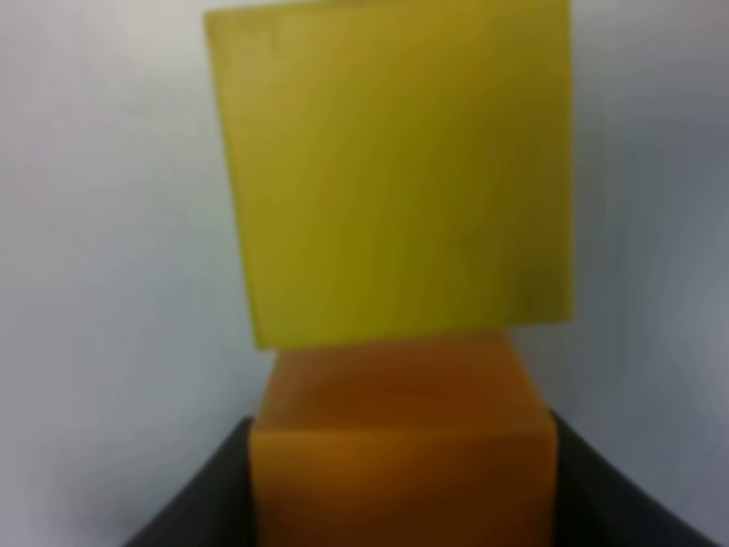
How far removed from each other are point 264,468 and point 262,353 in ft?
0.117

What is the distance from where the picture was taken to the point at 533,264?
8.3 cm

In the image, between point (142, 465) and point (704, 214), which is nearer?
point (142, 465)

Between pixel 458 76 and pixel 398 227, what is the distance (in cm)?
1.8

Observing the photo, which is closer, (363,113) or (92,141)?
(363,113)

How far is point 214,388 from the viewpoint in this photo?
0.127 metres

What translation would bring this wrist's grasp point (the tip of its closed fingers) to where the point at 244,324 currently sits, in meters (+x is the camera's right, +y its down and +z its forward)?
(-0.024, -0.021, 0.004)

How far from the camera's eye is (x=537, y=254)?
0.271 ft

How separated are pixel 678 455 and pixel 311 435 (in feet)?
0.167

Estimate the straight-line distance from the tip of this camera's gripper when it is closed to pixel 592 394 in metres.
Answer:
0.041

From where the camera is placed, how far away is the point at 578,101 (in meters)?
0.115

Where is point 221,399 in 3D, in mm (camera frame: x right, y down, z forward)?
(-27, 23, 127)

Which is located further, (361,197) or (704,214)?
(704,214)

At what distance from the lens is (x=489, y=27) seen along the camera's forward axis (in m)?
0.075

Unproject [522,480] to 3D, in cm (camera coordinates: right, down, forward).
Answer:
(2.0, 2.7, 9.1)

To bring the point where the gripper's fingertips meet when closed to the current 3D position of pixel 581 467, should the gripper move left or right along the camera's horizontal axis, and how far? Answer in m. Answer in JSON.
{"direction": "right", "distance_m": 0.026}

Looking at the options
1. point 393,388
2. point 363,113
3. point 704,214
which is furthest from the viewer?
point 704,214

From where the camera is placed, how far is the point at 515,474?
91 mm

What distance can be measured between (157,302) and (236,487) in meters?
0.042

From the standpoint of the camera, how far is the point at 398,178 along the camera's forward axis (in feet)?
0.261

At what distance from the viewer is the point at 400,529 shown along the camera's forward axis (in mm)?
94

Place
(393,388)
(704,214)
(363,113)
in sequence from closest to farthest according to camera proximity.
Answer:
(363,113)
(393,388)
(704,214)

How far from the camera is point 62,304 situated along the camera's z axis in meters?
0.121

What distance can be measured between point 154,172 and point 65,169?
0.014m

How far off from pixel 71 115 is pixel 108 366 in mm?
44

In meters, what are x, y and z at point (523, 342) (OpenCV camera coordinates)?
(0.029, 0.012, 0.127)
